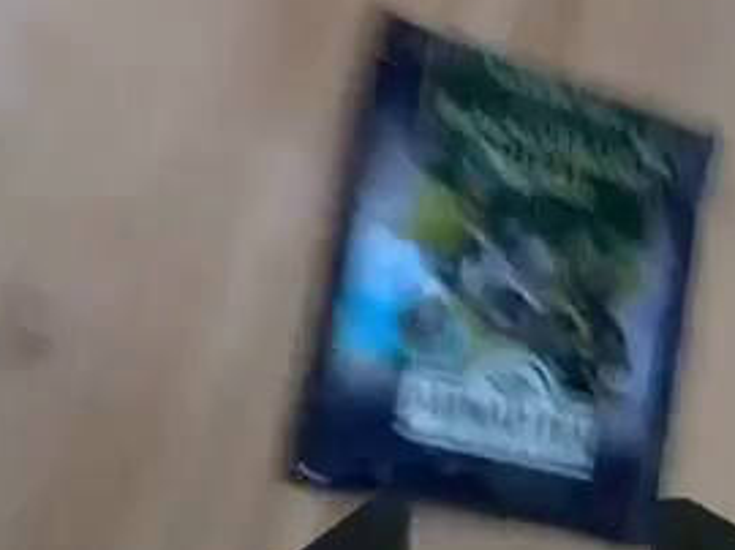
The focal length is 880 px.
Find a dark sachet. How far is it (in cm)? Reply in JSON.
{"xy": [502, 279], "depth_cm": 14.7}
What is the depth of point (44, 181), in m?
0.128
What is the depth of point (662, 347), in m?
0.160
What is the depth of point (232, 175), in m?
0.138
